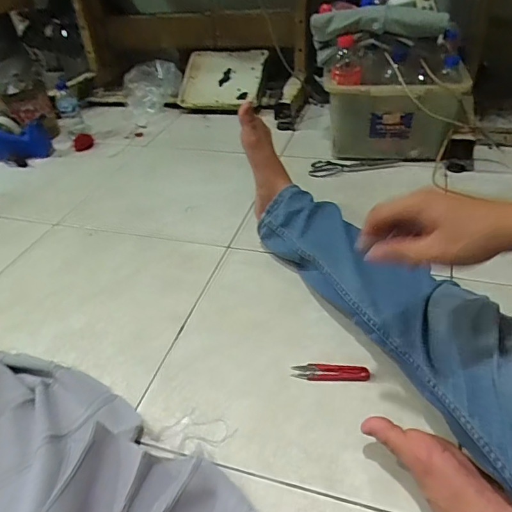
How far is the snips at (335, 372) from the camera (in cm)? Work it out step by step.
Opposite edges: (292, 374), (370, 374)
Physical size ~ 10.8 cm
Apparent size = 370 - 292 = 78 px
Focal length ~ 440 px
Distance from the camera = focal length * physical size / apparent size = 440 * 10.8 / 78 = 60.9 cm
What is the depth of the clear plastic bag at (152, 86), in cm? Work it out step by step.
Opposite edges: (123, 83), (181, 83)
Physical size ~ 19.8 cm
Apparent size = 181 - 123 = 58 px
Distance from the camera = focal length * physical size / apparent size = 440 * 19.8 / 58 = 150.2 cm
